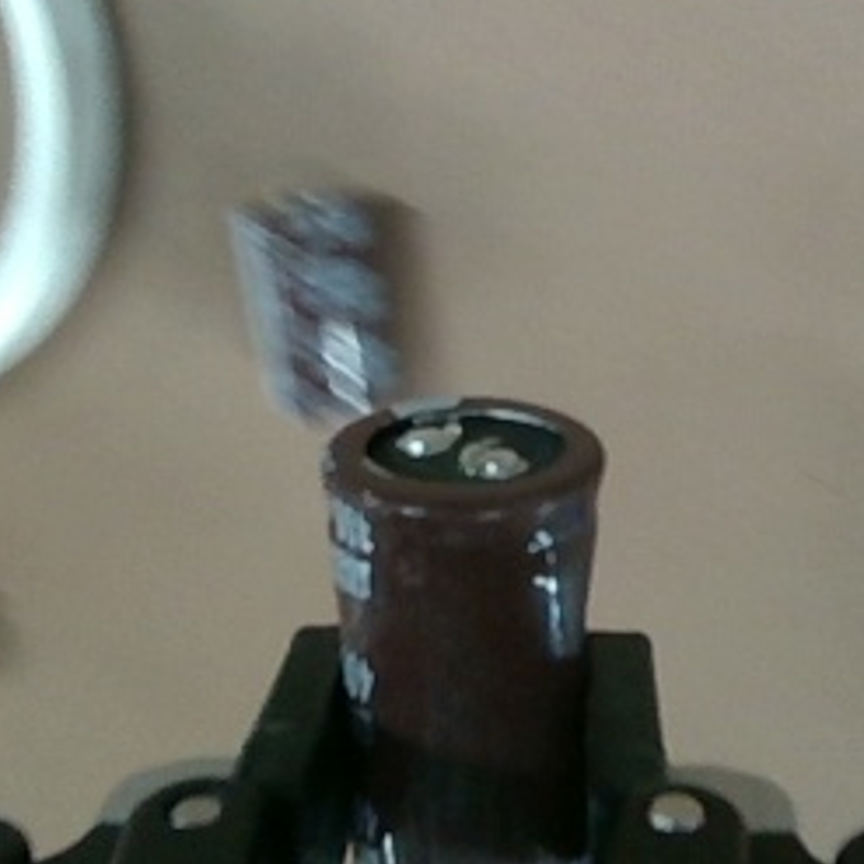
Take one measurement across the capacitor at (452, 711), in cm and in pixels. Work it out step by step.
True size ~ 2.4 cm
Edge pixels: (351, 711), (585, 711)
Size in the image = 585 - 351 = 234 px
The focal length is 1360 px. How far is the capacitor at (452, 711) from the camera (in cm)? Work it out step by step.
Depth = focal length * true size / size in the image = 1360 * 2.4 / 234 = 13.9 cm
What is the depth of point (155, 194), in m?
0.321
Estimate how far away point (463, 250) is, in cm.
31.0
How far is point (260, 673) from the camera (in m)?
0.344
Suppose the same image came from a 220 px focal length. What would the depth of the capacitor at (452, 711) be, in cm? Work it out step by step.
Depth = focal length * true size / size in the image = 220 * 2.4 / 234 = 2.3 cm
